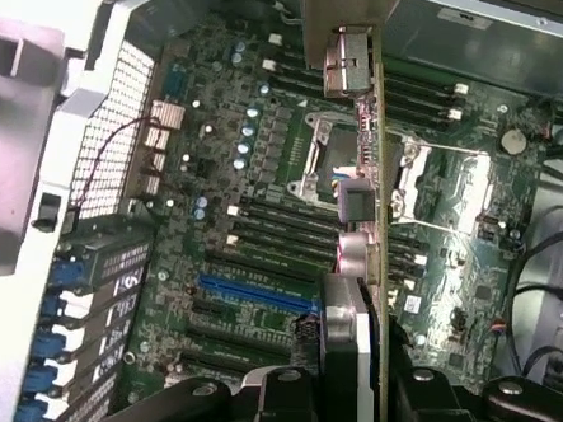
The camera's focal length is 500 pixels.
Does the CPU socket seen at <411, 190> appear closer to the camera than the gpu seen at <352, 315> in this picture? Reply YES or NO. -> NO.
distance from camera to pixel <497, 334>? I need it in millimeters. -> It's about 391 millimeters away.
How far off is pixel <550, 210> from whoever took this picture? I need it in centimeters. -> Around 35.5 centimeters.
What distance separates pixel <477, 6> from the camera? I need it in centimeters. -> I'd say 23.6 centimeters.
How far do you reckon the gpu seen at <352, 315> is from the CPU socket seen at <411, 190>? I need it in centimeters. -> Estimated: 27.4 centimeters.
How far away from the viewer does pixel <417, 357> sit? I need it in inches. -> I'd estimate 15.5 inches.
